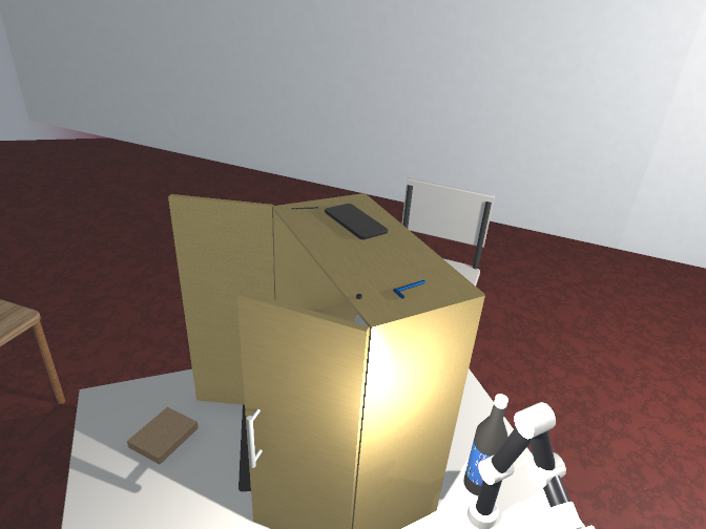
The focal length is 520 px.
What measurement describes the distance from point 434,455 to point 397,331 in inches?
15.99

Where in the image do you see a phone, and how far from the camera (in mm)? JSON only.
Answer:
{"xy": [356, 220], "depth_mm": 1123}

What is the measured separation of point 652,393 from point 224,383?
214.5 centimetres

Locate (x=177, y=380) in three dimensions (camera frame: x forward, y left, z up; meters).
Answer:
(1.585, 0.517, -0.344)

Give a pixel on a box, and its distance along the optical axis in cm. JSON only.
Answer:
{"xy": [163, 435], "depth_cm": 138.1}

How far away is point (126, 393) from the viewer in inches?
60.44

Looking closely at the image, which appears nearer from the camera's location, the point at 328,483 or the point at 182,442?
the point at 328,483

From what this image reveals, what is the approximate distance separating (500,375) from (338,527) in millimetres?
1657

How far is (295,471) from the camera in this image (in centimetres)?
105.8

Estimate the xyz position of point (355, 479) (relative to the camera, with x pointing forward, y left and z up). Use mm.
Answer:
(1017, -6, -420)

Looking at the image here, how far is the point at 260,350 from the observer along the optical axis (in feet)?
3.034

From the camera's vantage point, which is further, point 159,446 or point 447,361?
point 159,446

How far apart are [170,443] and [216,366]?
0.710ft

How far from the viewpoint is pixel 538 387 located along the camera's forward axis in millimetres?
2497

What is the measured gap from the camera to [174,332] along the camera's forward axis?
2.739 m

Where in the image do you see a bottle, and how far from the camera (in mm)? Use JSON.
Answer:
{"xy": [486, 443], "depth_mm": 1189}

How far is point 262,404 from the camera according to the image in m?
0.995

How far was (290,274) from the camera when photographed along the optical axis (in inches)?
50.58

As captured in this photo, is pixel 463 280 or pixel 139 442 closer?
pixel 463 280

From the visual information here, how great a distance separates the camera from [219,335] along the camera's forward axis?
138.4 cm
